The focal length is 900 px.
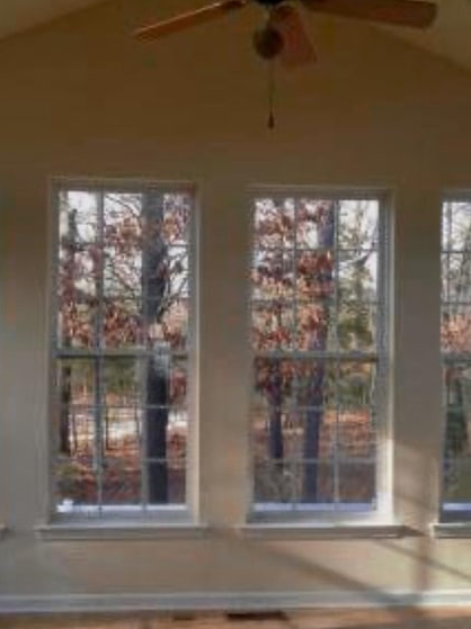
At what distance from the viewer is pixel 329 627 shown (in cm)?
475

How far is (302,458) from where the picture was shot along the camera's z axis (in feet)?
17.4

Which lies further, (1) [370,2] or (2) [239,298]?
(2) [239,298]

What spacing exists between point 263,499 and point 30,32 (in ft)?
9.68

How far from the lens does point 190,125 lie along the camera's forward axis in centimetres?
516

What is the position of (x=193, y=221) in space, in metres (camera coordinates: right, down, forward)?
(-0.24, -0.54, 5.22)

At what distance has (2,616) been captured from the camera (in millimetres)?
4843

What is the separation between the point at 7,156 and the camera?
502 centimetres

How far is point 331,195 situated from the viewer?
17.5 feet

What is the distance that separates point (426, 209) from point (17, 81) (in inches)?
95.5

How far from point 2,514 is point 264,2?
10.1 ft

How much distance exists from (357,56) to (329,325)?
1551 millimetres

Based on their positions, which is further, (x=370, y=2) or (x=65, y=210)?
(x=65, y=210)

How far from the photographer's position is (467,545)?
526 cm

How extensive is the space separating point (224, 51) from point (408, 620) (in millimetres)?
3326

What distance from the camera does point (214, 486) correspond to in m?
5.11

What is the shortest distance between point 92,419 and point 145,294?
0.78m

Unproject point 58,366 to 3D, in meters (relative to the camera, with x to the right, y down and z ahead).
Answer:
(-1.01, 0.29, 5.11)

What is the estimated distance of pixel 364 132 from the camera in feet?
17.3

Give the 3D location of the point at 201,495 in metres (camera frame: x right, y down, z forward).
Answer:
(-0.20, 1.03, 5.11)

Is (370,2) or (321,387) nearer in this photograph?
(370,2)
